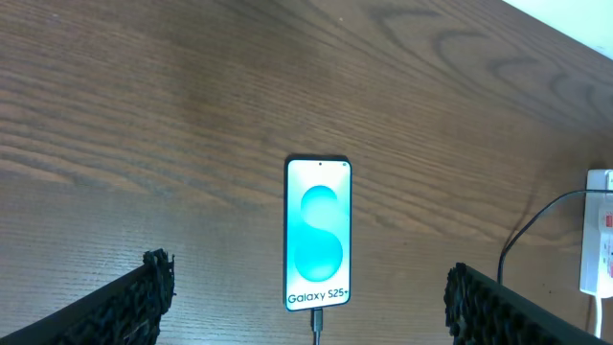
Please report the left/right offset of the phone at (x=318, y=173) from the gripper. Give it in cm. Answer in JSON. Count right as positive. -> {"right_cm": 1.0}
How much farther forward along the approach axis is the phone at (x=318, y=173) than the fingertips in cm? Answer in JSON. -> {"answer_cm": 22.7}
